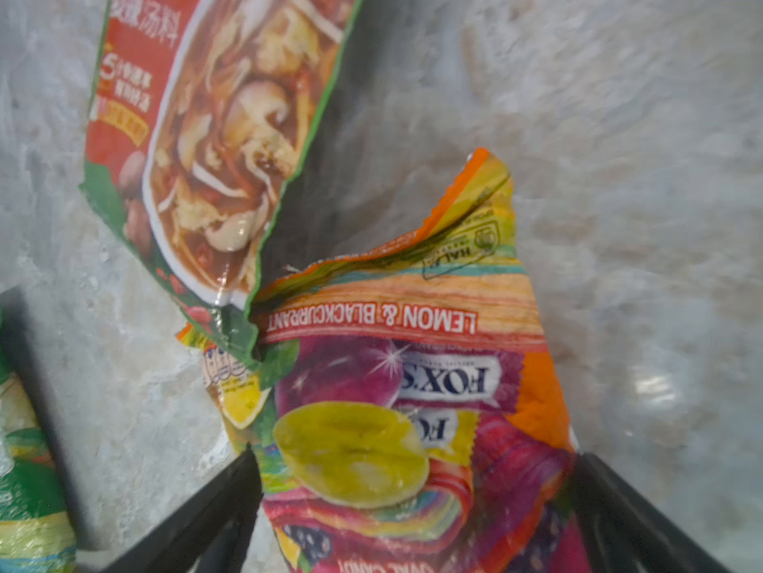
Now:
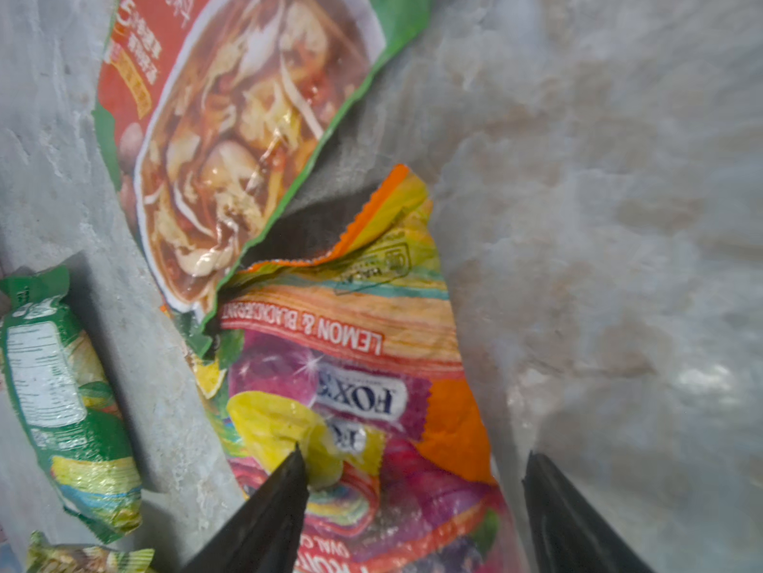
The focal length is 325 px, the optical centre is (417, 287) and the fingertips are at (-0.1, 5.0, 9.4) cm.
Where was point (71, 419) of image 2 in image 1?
out of view
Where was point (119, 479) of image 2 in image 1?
[50, 538]
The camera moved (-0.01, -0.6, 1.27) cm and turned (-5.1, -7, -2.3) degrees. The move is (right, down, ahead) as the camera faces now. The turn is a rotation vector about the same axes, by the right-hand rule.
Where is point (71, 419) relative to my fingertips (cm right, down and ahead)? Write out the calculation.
Same point in image 1: out of view, so can't triangulate
Estimated depth ≈ 19.1 cm
Right of the camera ≈ -20.4 cm
Down from the camera ≈ 7.3 cm
Offset = (right, down, depth) - fingertips = (-20.4, 7.3, 19.1) - (-0.1, 5.0, 9.4) = (-20.3, 2.3, 9.7) cm
If I closed now, would that point be between the fingertips? no
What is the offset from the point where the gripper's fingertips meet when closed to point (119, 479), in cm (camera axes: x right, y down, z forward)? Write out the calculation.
Same point in image 1: (50, 538)
Lens distortion: small, but non-square pixels can throw off triangulation
Estimated depth ≈ 20.1 cm
Right of the camera ≈ -18.4 cm
Down from the camera ≈ 11.2 cm
Offset = (right, down, depth) - fingertips = (-18.4, 11.2, 20.1) - (-0.1, 5.0, 9.4) = (-18.3, 6.2, 10.7) cm
If I closed now, would that point be between the fingertips? no
